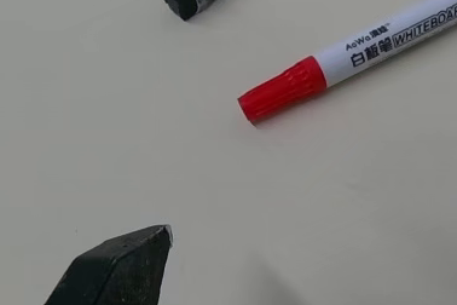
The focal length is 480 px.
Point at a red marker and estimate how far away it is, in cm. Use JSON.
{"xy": [320, 72], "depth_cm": 17.4}
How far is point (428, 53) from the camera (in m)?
0.19
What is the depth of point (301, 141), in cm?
17.9
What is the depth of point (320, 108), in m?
0.18
